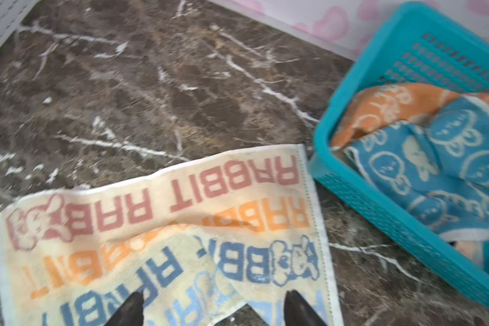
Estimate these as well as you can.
Question: If a hook dragged the orange towel at pixel <382, 104> horizontally until it reached the nearer side edge of the picture, would it move left or right?
Answer: right

Question: With pixel columns counted from the left edge, is the centre column minus the orange towel at pixel <382, 104>'s column positive or negative?
Answer: negative

